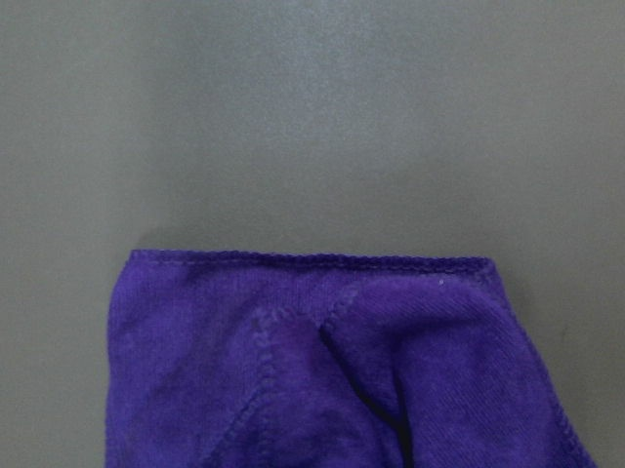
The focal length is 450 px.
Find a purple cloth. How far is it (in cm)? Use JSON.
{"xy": [252, 358], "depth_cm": 14.7}
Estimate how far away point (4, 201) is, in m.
0.18
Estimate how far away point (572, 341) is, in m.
0.17
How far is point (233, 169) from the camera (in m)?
0.18
